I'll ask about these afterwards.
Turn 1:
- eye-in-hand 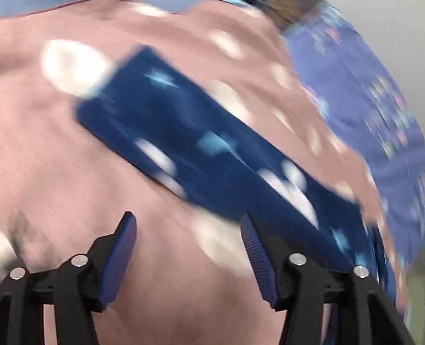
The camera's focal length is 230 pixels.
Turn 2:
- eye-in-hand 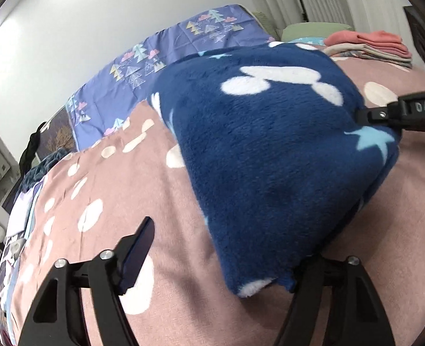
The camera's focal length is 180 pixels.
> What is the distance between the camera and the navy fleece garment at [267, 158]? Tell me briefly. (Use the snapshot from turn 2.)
It's 3.2 inches away.
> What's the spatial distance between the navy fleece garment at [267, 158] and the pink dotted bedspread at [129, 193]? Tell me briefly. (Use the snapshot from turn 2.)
They're about 8.6 inches apart.
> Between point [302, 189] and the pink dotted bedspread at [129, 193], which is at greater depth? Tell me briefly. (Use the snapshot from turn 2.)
Looks like the pink dotted bedspread at [129, 193].
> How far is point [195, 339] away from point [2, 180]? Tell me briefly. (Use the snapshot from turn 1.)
Close to 6.0 inches.
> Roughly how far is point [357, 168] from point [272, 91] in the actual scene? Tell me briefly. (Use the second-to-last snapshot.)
Straight line: 16.6 inches.
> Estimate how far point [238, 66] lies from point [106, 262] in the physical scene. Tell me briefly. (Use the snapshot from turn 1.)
About 15.6 inches apart.
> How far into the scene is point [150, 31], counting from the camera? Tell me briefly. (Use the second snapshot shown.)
Looks like 36.1 inches.
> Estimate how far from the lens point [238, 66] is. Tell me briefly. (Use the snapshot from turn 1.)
Around 15.2 inches.
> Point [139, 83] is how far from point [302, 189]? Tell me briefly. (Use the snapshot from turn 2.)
About 44.1 inches.
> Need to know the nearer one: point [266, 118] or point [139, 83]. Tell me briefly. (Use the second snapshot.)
Point [266, 118] is in front.
